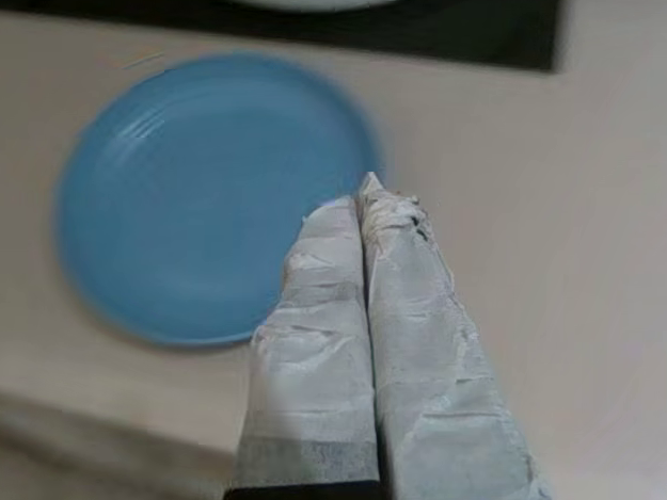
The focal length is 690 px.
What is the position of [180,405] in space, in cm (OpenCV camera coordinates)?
(-7.8, 7.9, 35.0)

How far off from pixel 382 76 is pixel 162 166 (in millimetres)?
146

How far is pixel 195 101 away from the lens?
1.393 feet

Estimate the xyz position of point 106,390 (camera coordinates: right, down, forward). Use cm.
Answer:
(-11.9, 7.4, 35.6)

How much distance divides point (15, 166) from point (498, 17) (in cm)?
31.9

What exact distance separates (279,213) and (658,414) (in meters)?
0.219

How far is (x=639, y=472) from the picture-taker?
322mm

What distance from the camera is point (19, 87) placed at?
454mm

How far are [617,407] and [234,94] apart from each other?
276mm

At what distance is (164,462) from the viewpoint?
0.346m

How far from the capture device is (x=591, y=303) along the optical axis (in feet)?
1.176

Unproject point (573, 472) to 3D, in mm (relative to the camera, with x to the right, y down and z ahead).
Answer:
(111, 103, 325)

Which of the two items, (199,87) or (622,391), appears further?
(199,87)

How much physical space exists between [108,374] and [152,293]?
5.0cm

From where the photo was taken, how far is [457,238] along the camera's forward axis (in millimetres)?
379

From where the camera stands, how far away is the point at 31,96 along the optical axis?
17.70 inches

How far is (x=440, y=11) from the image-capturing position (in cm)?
44.5

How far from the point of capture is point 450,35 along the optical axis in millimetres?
437

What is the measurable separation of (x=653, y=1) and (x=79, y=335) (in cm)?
39.9

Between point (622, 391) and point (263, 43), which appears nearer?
point (622, 391)
